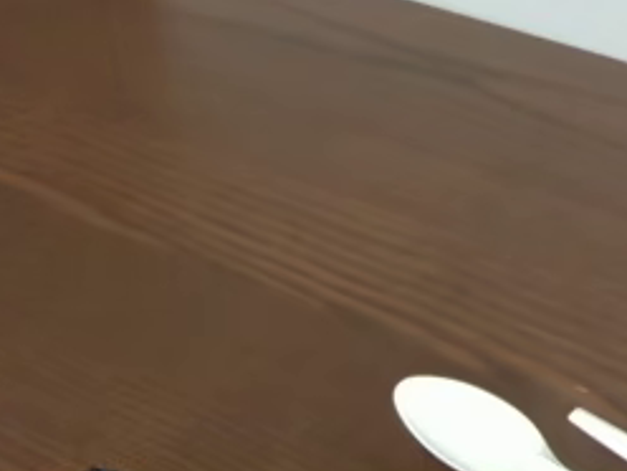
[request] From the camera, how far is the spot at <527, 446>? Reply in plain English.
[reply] Measured from the camera, the spot at <527, 446> is 29.2 centimetres away.
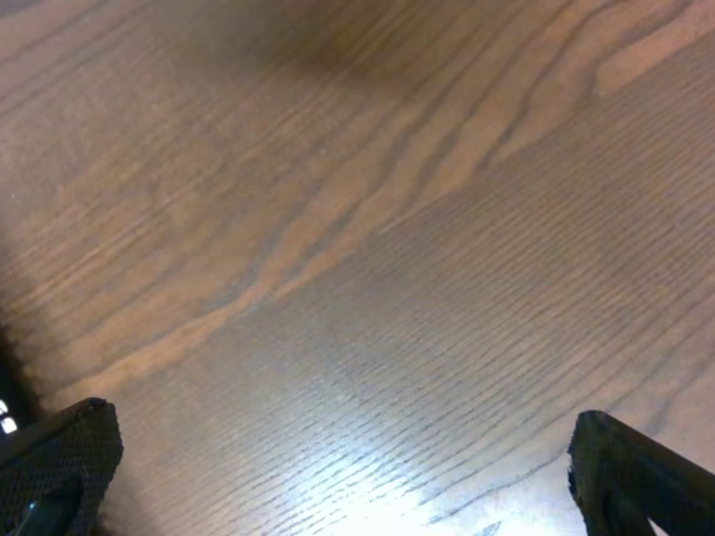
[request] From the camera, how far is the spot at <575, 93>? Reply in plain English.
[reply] Measured from the camera, the spot at <575, 93> is 27.8 centimetres away.
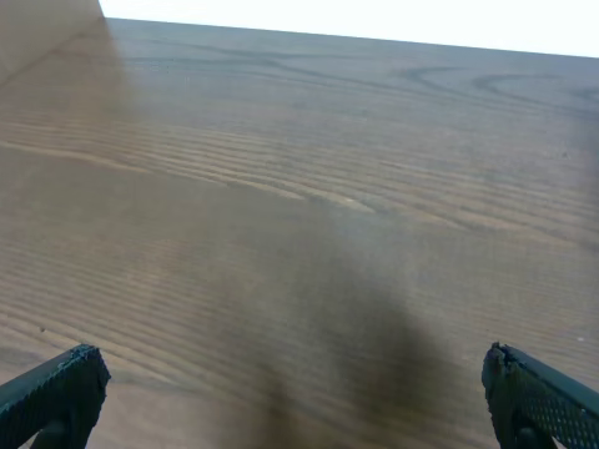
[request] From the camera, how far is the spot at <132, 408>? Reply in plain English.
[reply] Measured from the camera, the spot at <132, 408> is 24.4 centimetres away.
